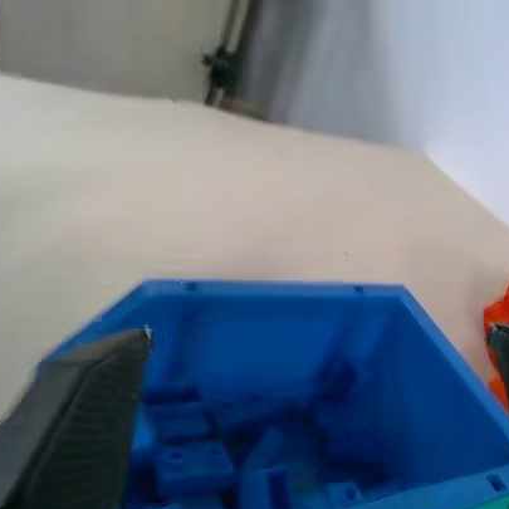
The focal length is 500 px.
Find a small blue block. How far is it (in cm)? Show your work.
Pixel: (197, 468)
Edge pixels: (157, 471), (232, 465)
Apparent span = √((232 - 157)² + (471 - 465)²) = 75 px
Physical span ≈ 3.1 cm
Distance = focal length · physical span / apparent span = 500 · 3.1 / 75 = 20.7 cm
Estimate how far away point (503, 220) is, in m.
0.693
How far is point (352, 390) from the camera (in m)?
0.262
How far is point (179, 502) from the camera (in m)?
0.190
